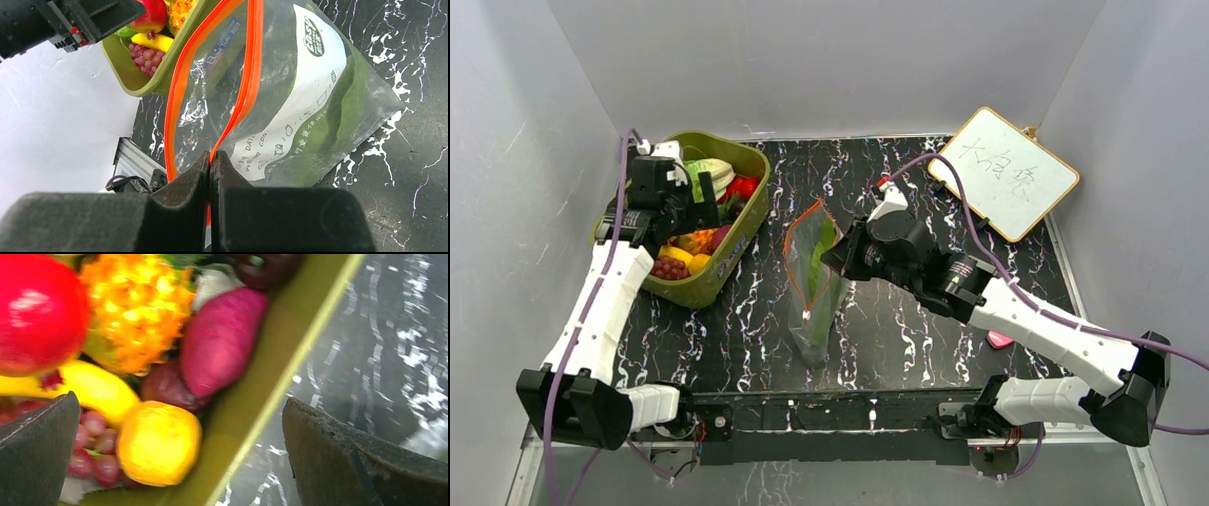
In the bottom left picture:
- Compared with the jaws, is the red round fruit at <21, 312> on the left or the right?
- left
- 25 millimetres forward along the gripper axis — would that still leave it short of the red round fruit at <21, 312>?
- yep
